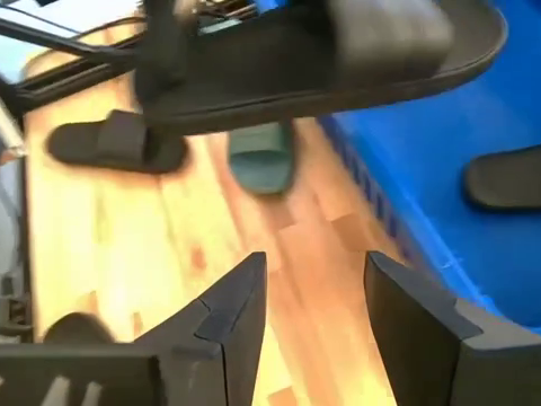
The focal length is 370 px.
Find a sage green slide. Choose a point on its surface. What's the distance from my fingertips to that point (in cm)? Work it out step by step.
Where the fingertips would meet: at (319, 267), depth ≈ 10.9 cm
Sage green slide: at (262, 159), depth ≈ 55.4 cm
Ahead = object depth - fingertip depth = 55.4 - 10.9 = 44.5 cm
Right of the fingertips ≈ -4.4 cm
Down from the fingertips ≈ -8.6 cm
Straight-line distance = sqrt(ahead^2 + right^2 + down^2) = sqrt(44.5^2 + (-4.4)^2 + (-8.6)^2) = 45.5 cm
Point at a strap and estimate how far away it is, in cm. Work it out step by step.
Position in the image: (122, 133)
Opposite edges: (119, 160), (125, 112)
Apparent size = sqrt((125 - 119)^2 + (160 - 112)^2) = 48 px
Real size ≈ 8.2 cm
Distance = focal length * real size / apparent size = 370 * 8.2 / 48 = 63.2 cm
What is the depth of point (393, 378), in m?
0.084
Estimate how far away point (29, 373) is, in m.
0.035
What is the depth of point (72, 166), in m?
0.645
